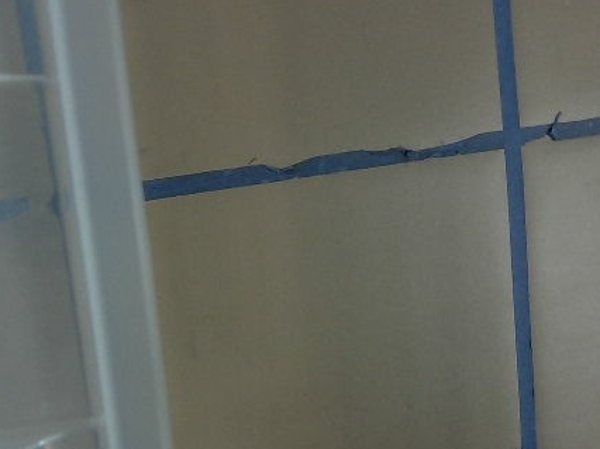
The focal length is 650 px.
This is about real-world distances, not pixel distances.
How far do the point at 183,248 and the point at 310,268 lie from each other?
6.8 cm

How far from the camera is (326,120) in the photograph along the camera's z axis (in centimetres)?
33.8

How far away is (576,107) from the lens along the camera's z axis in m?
0.367

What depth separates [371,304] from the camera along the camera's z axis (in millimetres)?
359

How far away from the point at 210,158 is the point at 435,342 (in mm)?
163

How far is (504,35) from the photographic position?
35.2cm

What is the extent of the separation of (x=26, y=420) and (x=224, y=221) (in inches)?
5.72

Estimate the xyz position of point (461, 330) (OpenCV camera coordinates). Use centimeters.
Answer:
(9.1, 6.0, 37.3)

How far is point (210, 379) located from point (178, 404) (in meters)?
0.022

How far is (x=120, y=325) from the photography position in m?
0.331

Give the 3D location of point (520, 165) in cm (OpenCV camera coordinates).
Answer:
(12.1, -3.2, 36.5)

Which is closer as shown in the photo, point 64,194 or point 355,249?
point 64,194

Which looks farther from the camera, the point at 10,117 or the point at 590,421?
the point at 590,421

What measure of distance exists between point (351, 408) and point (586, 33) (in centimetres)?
24.3

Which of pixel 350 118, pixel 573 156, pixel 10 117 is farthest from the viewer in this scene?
pixel 573 156

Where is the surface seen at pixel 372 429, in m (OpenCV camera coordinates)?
(0.041, 0.116, 0.370)

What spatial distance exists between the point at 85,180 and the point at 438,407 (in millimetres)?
232

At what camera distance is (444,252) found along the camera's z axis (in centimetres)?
36.3

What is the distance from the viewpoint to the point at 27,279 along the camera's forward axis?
12.52 inches

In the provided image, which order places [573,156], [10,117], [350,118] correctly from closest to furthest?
[10,117]
[350,118]
[573,156]

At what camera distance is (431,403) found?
0.376 meters

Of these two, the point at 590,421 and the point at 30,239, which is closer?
the point at 30,239

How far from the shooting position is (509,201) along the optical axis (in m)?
0.367
